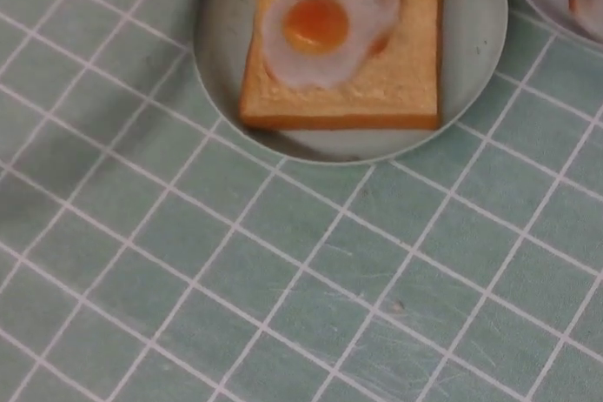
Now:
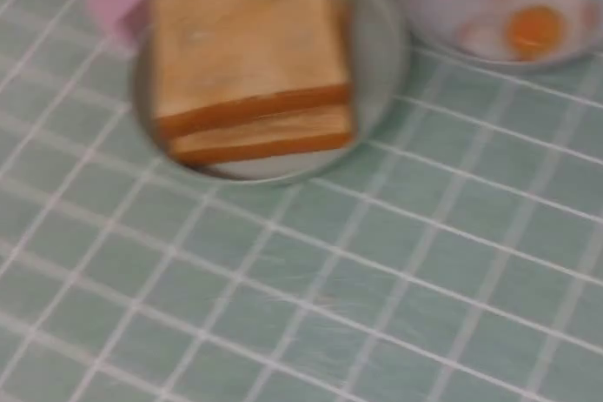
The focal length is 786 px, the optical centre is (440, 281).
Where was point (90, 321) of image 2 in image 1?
[143, 297]
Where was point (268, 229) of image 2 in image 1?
[338, 215]
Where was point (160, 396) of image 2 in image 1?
[214, 390]
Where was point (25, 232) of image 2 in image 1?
[77, 185]
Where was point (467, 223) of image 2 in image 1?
[557, 237]
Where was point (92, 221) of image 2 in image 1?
[148, 180]
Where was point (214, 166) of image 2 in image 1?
[285, 133]
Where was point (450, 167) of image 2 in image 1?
[543, 167]
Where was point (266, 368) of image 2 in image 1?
[327, 376]
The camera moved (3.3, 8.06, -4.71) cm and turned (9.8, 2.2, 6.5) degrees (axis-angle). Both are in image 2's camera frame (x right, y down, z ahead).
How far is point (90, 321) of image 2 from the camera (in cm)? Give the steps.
Same point in image 1: (143, 297)
Lens distortion: small
Without the rotation = (143, 297) rotated by (-9.8, -2.2, -6.5) degrees = (113, 471)
Disparity in y = 471 − 321 = 150 px
Pixels from centre = 471 − 281 = 190 px
Depth = (focal length × move down − pixels from centre × move ahead) ÷ disparity = (786 × 8.06 − 190 × (-4.71)) ÷ 150 = (6335.16 − (-894.9)) ÷ 150 = 7230.06 ÷ 150 = 48.2 cm
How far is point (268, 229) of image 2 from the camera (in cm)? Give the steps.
Same point in image 1: (338, 215)
Lens distortion: small
Without the rotation = (338, 215) rotated by (-9.8, -2.2, -6.5) degrees = (308, 363)
Disparity in y = 363 − 229 = 134 px
Pixels from centre = 363 − 281 = 82 px
Depth = (focal length × move down − pixels from centre × move ahead) ÷ disparity = (786 × 8.06 − 82 × (-4.71)) ÷ 134 = (6335.16 − (-386.22)) ÷ 134 = 6721.38 ÷ 134 = 50.2 cm
